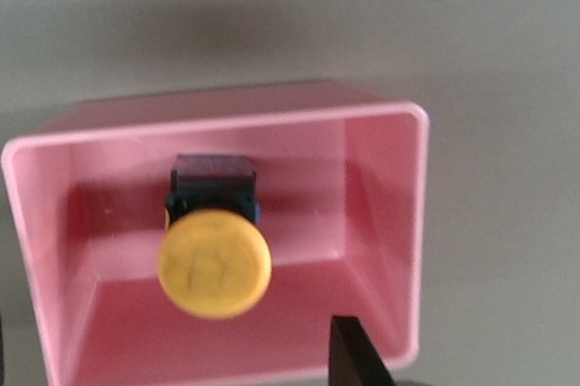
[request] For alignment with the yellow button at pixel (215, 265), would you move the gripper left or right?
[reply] Right.
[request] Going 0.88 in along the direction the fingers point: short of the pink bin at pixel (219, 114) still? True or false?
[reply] True.
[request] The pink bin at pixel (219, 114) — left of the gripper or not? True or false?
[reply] False.
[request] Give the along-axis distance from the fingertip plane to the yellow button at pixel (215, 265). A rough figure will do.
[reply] ~1 in.
